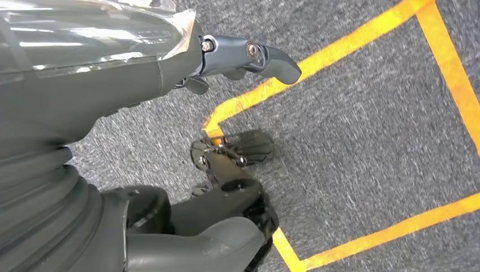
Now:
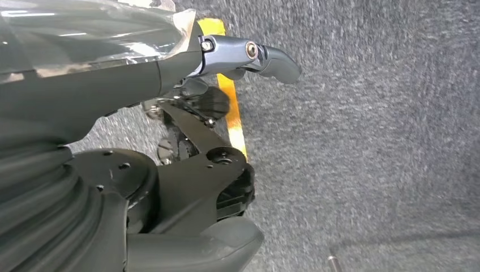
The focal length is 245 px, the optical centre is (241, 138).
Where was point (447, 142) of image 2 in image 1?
out of view
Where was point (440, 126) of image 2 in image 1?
out of view
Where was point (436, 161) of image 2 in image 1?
out of view
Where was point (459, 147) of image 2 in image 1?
out of view
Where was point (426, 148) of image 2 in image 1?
out of view
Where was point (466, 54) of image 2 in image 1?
out of view
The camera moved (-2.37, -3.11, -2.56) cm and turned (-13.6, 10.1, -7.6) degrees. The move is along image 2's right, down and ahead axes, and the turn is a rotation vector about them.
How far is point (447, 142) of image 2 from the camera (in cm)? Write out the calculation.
In image 1: out of view, so can't triangulate
Estimated depth ≈ 41.2 cm
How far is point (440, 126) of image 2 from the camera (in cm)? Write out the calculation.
In image 1: out of view, so can't triangulate
Estimated depth ≈ 39.5 cm
